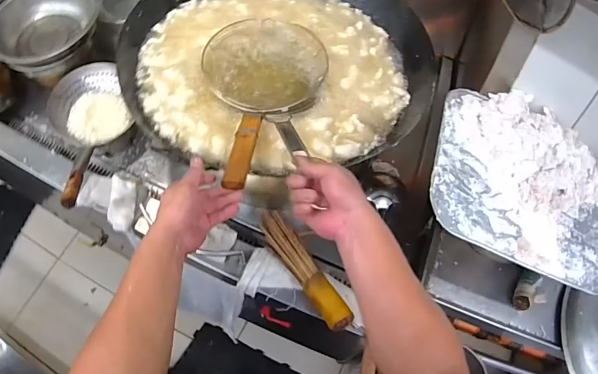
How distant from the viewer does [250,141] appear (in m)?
0.681

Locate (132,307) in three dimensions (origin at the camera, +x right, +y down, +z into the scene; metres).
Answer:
(-0.169, 0.130, 0.403)

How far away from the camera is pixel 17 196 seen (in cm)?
163.0

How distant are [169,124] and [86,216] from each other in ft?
1.969

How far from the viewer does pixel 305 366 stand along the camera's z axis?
1466 mm

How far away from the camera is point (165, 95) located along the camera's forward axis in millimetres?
788

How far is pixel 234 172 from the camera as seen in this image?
2.016 feet

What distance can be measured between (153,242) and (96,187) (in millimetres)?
506

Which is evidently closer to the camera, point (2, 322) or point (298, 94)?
point (298, 94)

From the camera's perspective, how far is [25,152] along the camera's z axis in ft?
2.951

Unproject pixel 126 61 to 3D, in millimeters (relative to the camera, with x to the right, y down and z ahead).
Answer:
(-355, -262, 792)

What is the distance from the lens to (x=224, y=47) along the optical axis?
87.9cm

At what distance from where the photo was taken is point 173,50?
85.4 cm

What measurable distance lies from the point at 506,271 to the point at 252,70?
2.307ft

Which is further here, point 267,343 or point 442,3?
point 267,343

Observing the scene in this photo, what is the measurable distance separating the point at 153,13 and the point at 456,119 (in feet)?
2.372

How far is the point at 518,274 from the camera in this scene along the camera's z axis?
0.822 meters

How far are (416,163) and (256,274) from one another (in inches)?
20.72

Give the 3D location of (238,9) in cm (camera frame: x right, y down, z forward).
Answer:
(-13.5, -43.2, 95.2)

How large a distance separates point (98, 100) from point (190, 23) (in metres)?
0.326
